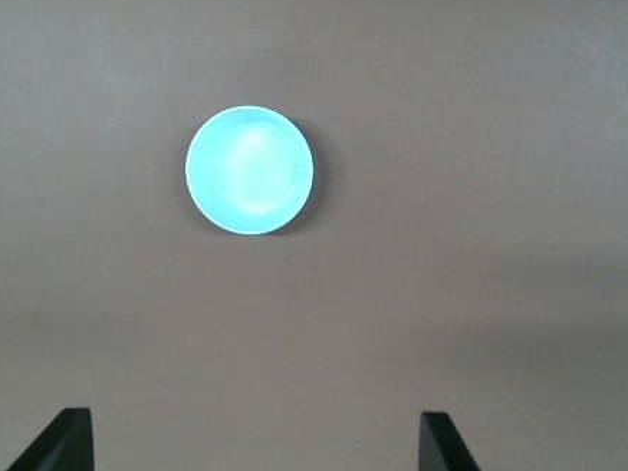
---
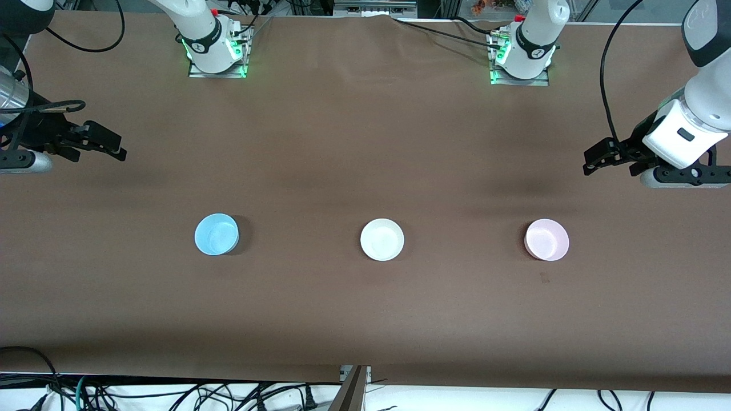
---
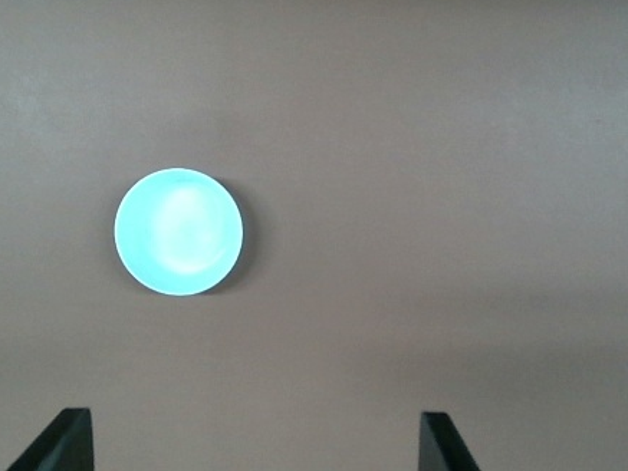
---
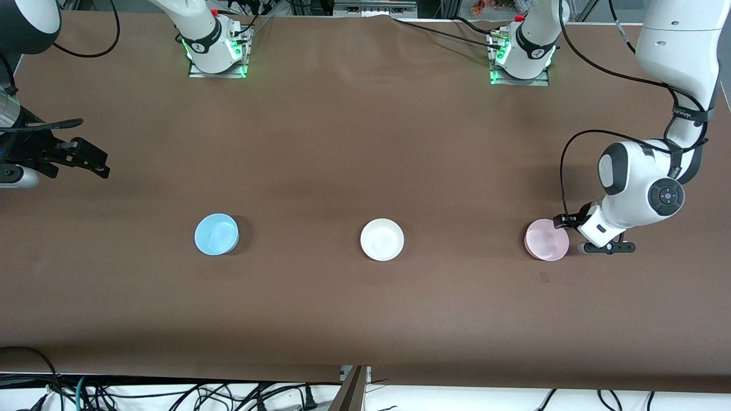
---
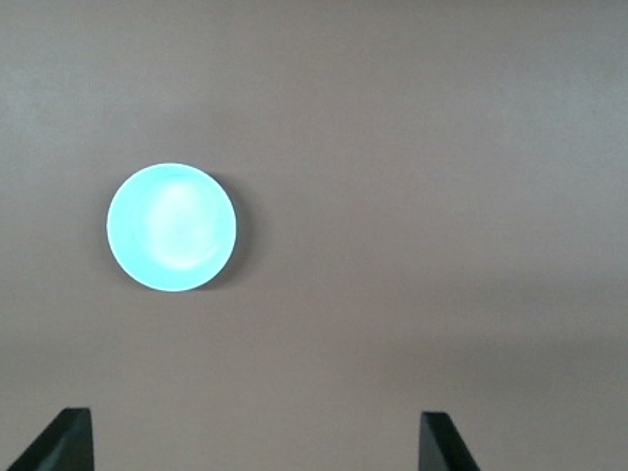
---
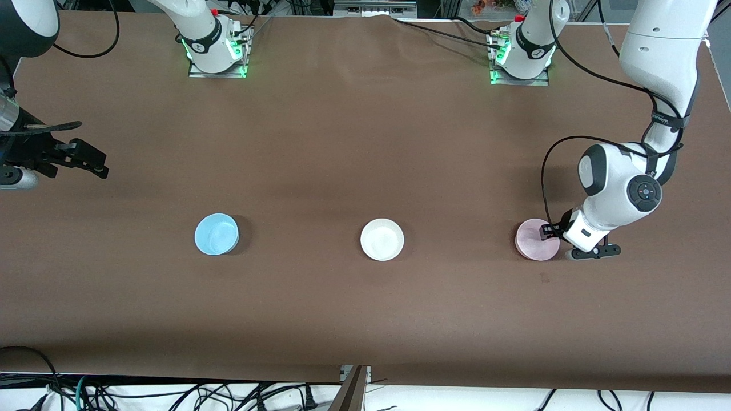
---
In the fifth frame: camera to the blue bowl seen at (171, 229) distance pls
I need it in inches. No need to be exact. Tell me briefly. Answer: About 21 inches.
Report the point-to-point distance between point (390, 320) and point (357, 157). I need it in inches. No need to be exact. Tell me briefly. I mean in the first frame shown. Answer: Looks like 7 inches.
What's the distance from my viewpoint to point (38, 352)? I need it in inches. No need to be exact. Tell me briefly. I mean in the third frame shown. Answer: Somewhere near 22 inches.
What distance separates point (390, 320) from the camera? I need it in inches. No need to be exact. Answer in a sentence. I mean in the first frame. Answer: I'd say 23 inches.
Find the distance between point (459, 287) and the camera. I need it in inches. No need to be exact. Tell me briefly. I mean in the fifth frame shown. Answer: Looks like 23 inches.
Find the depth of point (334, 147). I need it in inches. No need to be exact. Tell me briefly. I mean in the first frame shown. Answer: Estimated at 22 inches.
